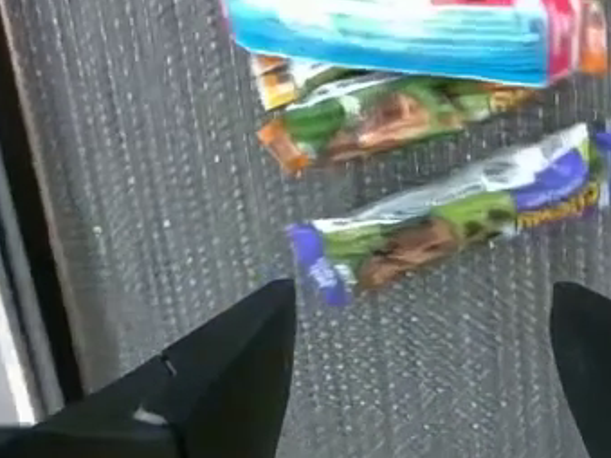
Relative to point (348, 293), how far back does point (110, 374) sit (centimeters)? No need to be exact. 5 cm
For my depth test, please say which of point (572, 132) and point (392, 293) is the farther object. Point (392, 293)
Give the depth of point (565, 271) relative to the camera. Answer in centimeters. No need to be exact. 23 cm
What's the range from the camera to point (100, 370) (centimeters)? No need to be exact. 30 cm
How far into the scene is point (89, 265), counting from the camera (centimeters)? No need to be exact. 29 cm
